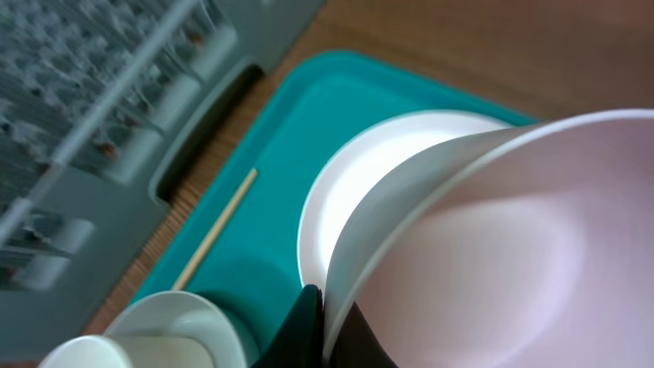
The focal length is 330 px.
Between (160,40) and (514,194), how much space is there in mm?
239

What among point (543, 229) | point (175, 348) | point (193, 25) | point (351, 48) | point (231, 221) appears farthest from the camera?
point (351, 48)

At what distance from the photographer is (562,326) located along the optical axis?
0.124 metres

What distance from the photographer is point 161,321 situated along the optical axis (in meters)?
0.242

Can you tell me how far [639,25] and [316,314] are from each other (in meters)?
0.327

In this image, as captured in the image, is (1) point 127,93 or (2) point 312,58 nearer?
(1) point 127,93

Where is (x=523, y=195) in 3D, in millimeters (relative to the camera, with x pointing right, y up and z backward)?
(78, -5, -128)

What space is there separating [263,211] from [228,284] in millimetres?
64

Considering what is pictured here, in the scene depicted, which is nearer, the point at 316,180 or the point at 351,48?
the point at 316,180

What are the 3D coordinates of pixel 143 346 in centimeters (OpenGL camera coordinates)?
(-10.5, -9.5, -19.1)

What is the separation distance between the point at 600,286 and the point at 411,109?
7.10 inches

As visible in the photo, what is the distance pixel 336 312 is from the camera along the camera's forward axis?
0.071 m

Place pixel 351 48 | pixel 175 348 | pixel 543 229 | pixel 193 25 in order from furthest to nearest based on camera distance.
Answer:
1. pixel 351 48
2. pixel 193 25
3. pixel 175 348
4. pixel 543 229

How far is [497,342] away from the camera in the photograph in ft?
0.423

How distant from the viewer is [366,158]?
9.88 inches

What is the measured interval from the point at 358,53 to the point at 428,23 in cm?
7.3

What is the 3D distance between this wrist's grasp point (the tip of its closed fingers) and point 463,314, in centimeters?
6.9

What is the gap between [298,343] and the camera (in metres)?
0.062

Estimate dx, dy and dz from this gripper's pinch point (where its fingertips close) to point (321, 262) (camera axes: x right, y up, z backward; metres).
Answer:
(-0.002, -0.022, -0.141)

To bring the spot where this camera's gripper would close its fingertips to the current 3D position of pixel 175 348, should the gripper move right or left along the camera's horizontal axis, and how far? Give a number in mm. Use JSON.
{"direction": "left", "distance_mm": 97}

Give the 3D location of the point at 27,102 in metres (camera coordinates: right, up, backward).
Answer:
(-0.338, 0.091, -0.373)

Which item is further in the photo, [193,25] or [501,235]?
[193,25]

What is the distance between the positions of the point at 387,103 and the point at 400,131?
0.137 ft

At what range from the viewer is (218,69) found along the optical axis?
278mm

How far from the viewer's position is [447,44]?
28.4cm

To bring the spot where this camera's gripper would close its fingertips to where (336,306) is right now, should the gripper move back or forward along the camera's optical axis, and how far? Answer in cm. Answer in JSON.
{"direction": "back", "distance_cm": 2.1}

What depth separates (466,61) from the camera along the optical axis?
0.898 ft
